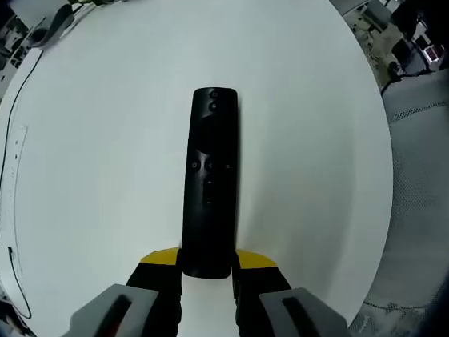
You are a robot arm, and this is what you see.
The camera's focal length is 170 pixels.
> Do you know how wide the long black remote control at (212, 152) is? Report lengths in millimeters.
~34 millimeters.
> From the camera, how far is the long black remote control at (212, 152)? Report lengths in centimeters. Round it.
~11 centimeters.
